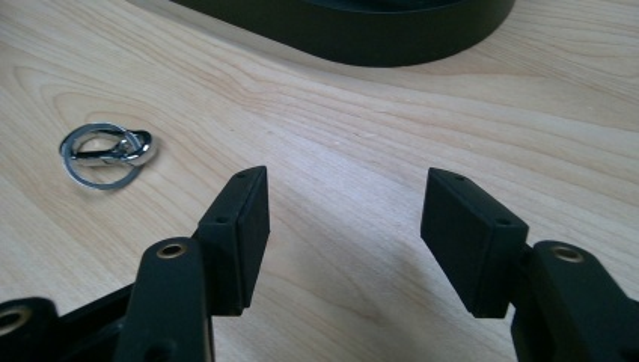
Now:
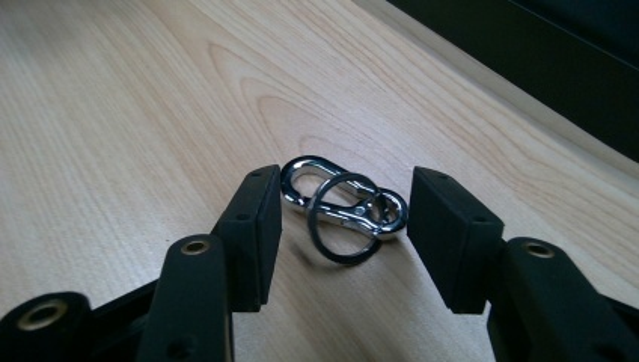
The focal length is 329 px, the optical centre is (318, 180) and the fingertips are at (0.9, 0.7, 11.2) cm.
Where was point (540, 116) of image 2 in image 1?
[269, 49]
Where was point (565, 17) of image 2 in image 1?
out of view
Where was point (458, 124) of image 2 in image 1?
[207, 72]
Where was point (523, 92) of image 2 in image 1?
[260, 36]
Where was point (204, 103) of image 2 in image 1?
[9, 112]
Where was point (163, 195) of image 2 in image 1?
out of view
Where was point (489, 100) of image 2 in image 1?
[232, 49]
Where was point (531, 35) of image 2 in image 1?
out of view
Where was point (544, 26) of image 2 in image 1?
out of view
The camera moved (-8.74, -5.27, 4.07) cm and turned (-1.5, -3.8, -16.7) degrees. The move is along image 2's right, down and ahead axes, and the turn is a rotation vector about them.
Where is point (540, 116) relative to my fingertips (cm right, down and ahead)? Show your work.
Same point in image 1: (269, 49)
Lens distortion: small
With the camera's turn undone = (269, 49) rotated by (1.5, 3.8, 16.7) degrees = (332, 34)
Shift in x = 332 - 540 = -208 px
Pixels from centre = 332 - 318 = 14 px
Depth = (focal length * move right - pixels from centre * move ahead) / shift = (329 * (-8.74) - 14 * 4.07) / (-208) = (-2875.46 - 56.98) / (-208) = -2932.44 / (-208) = 14.1 cm
Right of the camera = (x - centre x) * depth / focal length = (540 - 318) * 14.1 / 329 = 9.5 cm
Down from the camera = (y - centre y) * depth / focal length = (116 - 180) * 14.1 / 329 = -2.7 cm
Offset = (right, down, depth) - fingertips = (9.5, -2.7, 14.1) - (0.9, 0.7, 11.2) = (8.6, -3.4, 2.9) cm
Between the fingers? no
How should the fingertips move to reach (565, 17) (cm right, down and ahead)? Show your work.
Same point in image 1: out of view, so can't triangulate
Depth ~ 11.8 cm
Right of the camera ~ 9.0 cm
Down from the camera ~ -5.9 cm
Offset = (right, down, depth) - fingertips = (9.0, -5.9, 11.8) - (0.9, 0.7, 11.2) = (8.1, -6.6, 0.6) cm
Between the fingers? no
